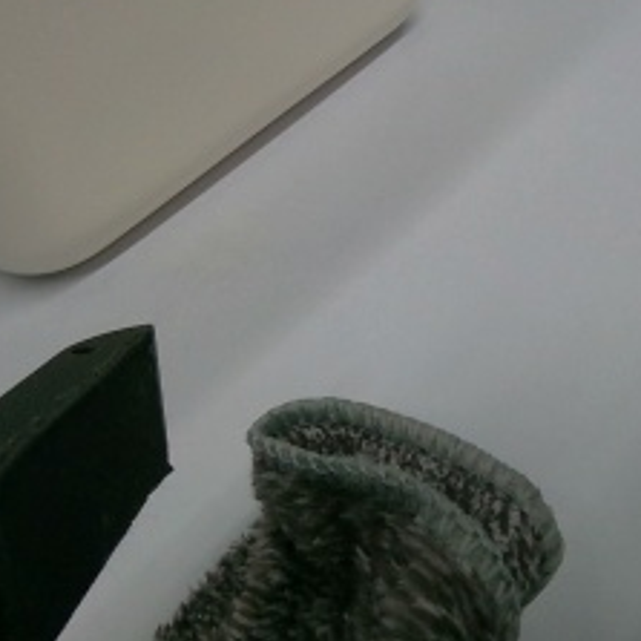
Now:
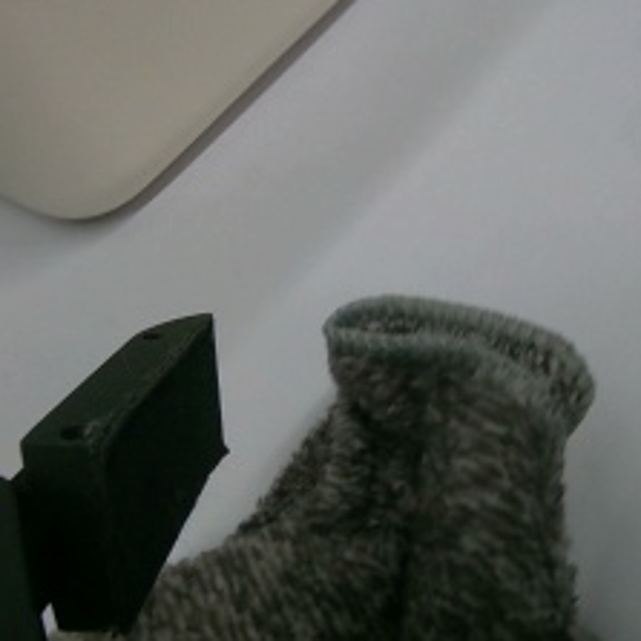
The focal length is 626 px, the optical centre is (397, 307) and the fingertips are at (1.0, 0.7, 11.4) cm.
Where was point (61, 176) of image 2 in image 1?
[9, 231]
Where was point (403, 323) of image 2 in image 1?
[346, 432]
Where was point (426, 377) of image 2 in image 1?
[359, 512]
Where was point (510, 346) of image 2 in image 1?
[464, 481]
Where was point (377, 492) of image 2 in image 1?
[295, 639]
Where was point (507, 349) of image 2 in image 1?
[461, 484]
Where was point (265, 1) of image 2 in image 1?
[259, 67]
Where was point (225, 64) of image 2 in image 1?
[208, 128]
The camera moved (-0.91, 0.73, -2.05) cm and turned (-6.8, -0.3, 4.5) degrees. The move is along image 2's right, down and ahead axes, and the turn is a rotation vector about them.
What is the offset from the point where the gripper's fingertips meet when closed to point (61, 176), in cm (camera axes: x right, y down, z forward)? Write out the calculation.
Same point in image 1: (9, 231)
Lens distortion: small
Without the rotation = (9, 231) rotated by (6.8, 0.3, -4.5) degrees = (-2, 186)
Shift in x = -2 - 61 = -63 px
Pixels from centre = -2 - 397 = -399 px
Depth = (focal length × move right - pixels from centre × move ahead) / shift = (626 × (-0.91) - (-399) × (-2.05)) / (-63) = (-569.66 - 817.95) / (-63) = -1387.61 / (-63) = 22.0 cm
Right of the camera = (x - centre x) × depth / focal length = (61 - 397) × 22.0 / 626 = -11.8 cm
Down from the camera = (y - centre y) × depth / focal length = (176 - 307) × 22.0 / 626 = -4.6 cm
Offset = (right, down, depth) - fingertips = (-11.8, -4.6, 22.0) - (1.0, 0.7, 11.4) = (-12.8, -5.3, 10.6) cm
Is that point where the fingertips would close? no
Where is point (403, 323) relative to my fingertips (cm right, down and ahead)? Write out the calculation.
Same point in image 1: (346, 432)
Lens distortion: small
Without the rotation = (346, 432) rotated by (6.8, 0.3, -4.5) degrees = (357, 360)
Shift in x = 357 - 403 = -46 px
Pixels from centre = 357 - 397 = -40 px
Depth = (focal length × move right - pixels from centre × move ahead) / shift = (626 × (-0.91) - (-40) × (-2.05)) / (-46) = (-569.66 - 82) / (-46) = -651.66 / (-46) = 14.2 cm
Right of the camera = (x - centre x) × depth / focal length = (403 - 397) × 14.2 / 626 = 0.1 cm
Down from the camera = (y - centre y) × depth / focal length = (323 - 307) × 14.2 / 626 = 0.4 cm
Offset = (right, down, depth) - fingertips = (0.1, 0.4, 14.2) - (1.0, 0.7, 11.4) = (-0.9, -0.3, 2.8) cm
Is that point where the fingertips would close? no
